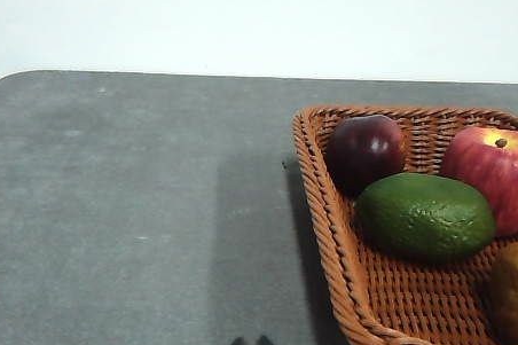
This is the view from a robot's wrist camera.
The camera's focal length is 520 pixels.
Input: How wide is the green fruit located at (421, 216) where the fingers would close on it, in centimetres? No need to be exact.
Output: Close to 5 centimetres.
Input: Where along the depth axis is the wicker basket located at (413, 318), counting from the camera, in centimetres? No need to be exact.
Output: It's 29 centimetres away.
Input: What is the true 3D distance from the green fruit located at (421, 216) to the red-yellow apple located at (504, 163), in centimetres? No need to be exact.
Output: My estimate is 7 centimetres.
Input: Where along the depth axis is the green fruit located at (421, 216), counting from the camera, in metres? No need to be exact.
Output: 0.31 metres.
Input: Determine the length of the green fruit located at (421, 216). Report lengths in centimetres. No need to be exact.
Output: My estimate is 9 centimetres.
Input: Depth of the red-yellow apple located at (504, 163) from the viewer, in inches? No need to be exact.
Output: About 13 inches.
